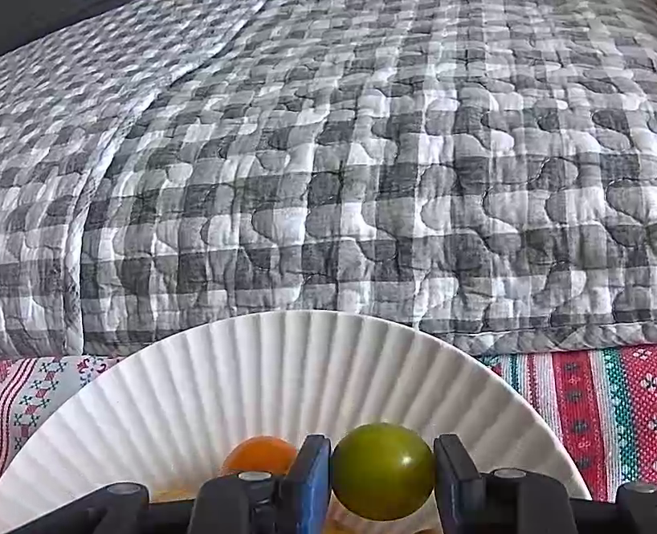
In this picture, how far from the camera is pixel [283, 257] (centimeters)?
Roughly 25.1 centimeters.
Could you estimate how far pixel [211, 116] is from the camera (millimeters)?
Somewhere near 318 millimeters.
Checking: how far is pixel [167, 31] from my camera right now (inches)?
Close to 20.2 inches.
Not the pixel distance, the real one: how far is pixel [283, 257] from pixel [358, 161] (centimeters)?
~5.2 centimeters
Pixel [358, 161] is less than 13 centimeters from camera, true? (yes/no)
no
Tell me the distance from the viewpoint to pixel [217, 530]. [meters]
Roughly 0.076 meters from the viewpoint.
